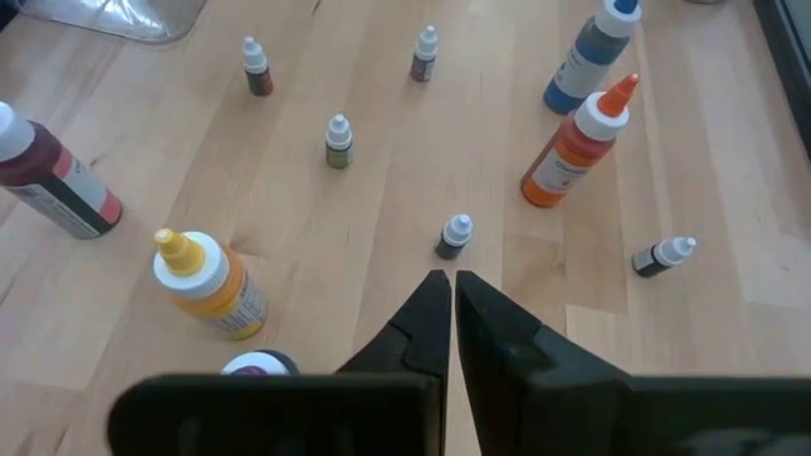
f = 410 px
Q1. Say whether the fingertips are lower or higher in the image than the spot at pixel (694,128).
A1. Lower

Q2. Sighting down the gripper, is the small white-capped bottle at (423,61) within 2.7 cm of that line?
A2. Nope

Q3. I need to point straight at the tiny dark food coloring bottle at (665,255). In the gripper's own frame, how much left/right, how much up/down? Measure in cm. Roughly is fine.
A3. 17 cm right, 6 cm down

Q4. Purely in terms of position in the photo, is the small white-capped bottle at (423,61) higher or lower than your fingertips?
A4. Higher

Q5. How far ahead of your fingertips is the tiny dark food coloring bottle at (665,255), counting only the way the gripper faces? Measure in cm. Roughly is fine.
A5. ~16 cm

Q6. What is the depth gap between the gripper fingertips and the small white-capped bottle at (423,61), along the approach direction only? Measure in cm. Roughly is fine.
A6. ~28 cm

